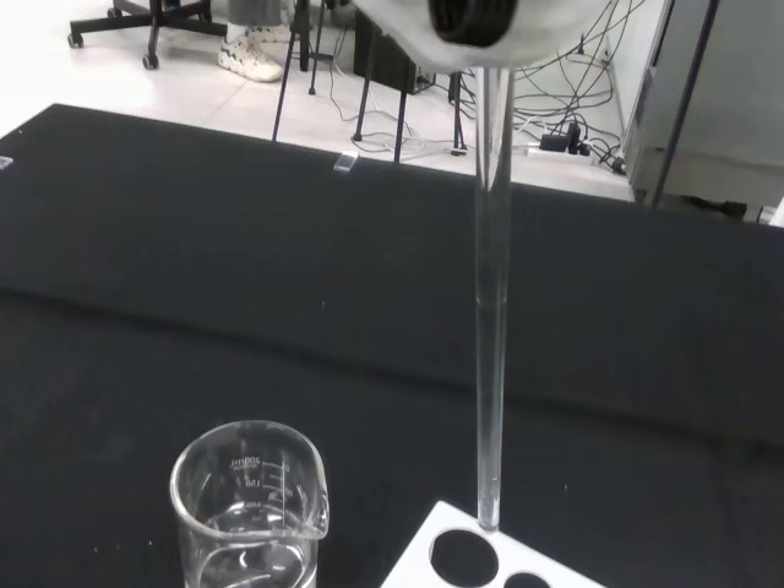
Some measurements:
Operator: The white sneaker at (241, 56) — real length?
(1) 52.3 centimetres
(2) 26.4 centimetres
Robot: 2
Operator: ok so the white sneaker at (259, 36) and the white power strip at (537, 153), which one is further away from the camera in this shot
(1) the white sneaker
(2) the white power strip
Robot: 1
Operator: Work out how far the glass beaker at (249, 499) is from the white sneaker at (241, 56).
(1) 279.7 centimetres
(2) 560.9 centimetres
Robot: 1
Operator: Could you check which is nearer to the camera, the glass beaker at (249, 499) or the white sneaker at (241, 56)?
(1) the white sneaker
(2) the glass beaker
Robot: 2
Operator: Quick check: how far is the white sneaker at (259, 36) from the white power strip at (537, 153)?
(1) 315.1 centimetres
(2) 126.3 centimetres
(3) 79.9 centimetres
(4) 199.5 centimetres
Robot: 2
